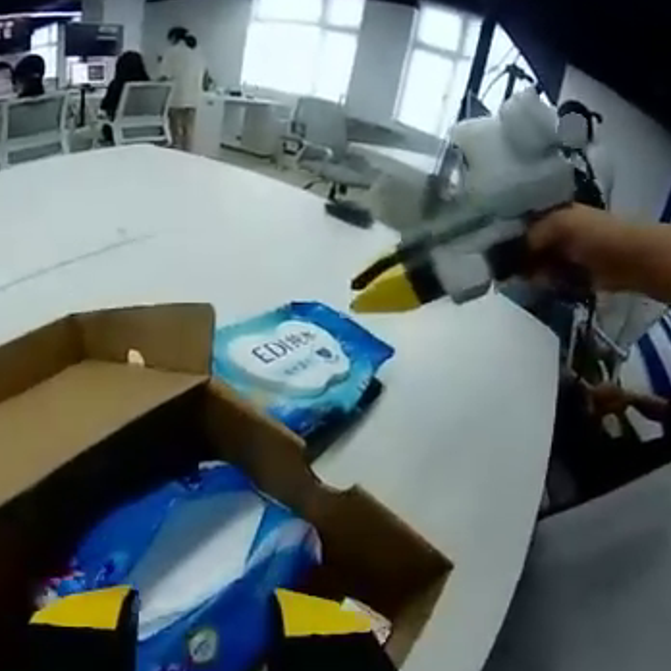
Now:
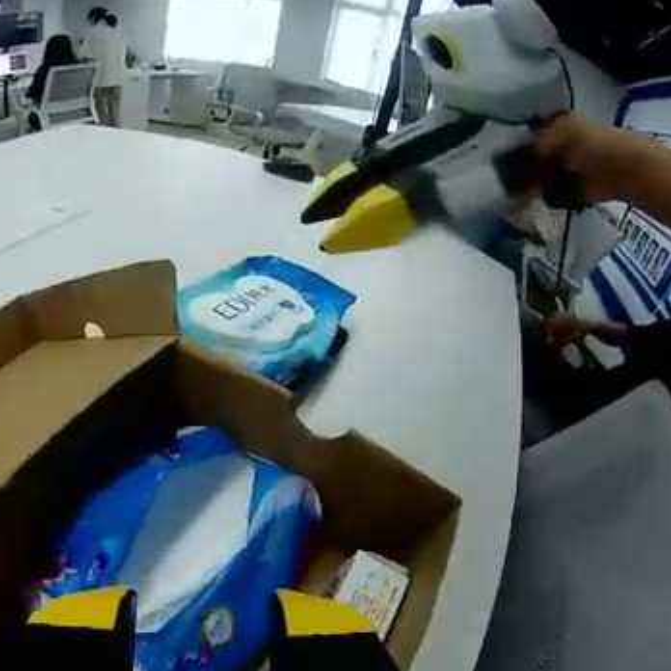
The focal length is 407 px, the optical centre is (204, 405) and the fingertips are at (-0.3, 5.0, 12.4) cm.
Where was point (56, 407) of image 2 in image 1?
[89, 427]
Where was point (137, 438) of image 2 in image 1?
[160, 464]
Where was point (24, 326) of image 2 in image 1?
[73, 342]
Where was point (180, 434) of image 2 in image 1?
[201, 466]
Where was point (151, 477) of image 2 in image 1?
[164, 503]
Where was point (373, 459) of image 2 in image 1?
[374, 515]
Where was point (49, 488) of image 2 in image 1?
[69, 498]
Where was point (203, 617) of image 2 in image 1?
[190, 635]
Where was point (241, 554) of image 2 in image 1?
[235, 583]
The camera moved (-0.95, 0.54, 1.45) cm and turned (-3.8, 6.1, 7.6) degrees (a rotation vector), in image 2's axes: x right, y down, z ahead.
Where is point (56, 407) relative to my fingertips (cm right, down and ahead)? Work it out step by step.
Same point in image 1: (89, 427)
Lens distortion: too large to triangulate
Estimated depth ≈ 16.9 cm
Right of the camera ≈ -6.4 cm
Down from the camera ≈ 0.1 cm
Offset = (right, down, depth) - fingertips = (-6.4, 0.1, 16.9) - (-0.3, 5.0, 12.4) = (-6.1, -4.9, 4.5) cm
Would the fingertips close on that exact spot? no
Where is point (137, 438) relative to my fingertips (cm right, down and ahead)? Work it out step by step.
Same point in image 1: (160, 464)
Lens distortion: small
Without the rotation = (160, 464) rotated by (3.8, -6.1, -7.6) degrees = (123, 446)
Disparity in x = 123 - 137 = -14 px
Pixels from centre = 123 - 204 = -81 px
Depth = (focal length * move right - pixels from centre * move ahead) / disparity = (407 * (-0.95) - (-81) * 1.45) / (-14) = (-386.65 - (-117.45)) / (-14) = -269.2 / (-14) = 19.2 cm
Right of the camera = (x - centre x) * depth / focal length = (137 - 204) * 19.2 / 407 = -3.2 cm
Down from the camera = (y - centre y) * depth / focal length = (438 - 405) * 19.2 / 407 = 1.6 cm
Offset = (right, down, depth) - fingertips = (-3.2, 1.6, 19.2) - (-0.3, 5.0, 12.4) = (-2.9, -3.4, 6.8) cm
Would the fingertips close on that exact spot? no
